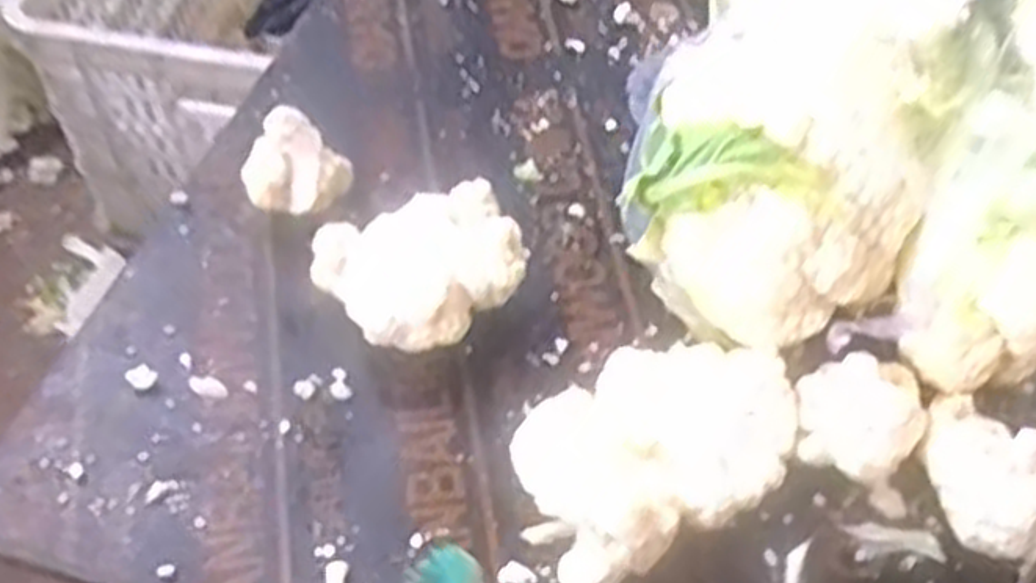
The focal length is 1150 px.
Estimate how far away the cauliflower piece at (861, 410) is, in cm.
56.4
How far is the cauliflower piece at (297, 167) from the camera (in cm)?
64.8
